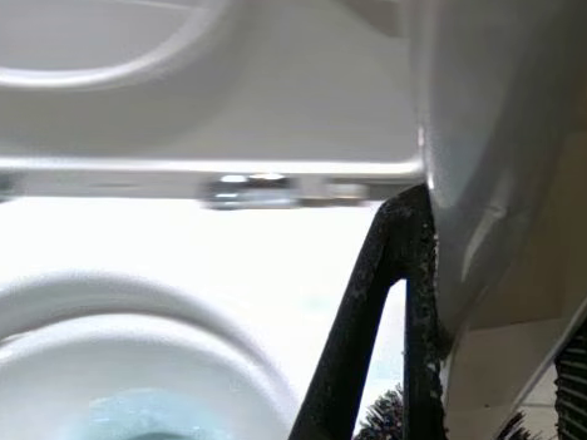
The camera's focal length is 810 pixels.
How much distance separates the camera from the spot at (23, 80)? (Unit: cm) The camera is 42 cm from the spot at (23, 80).
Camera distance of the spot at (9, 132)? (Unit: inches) Roughly 18 in from the viewpoint.
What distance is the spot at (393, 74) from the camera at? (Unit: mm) I'd say 405 mm.
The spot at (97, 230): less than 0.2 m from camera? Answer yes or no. No.
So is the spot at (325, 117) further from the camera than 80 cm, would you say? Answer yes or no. No.
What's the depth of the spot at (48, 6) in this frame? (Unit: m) Somewhere near 0.40 m.
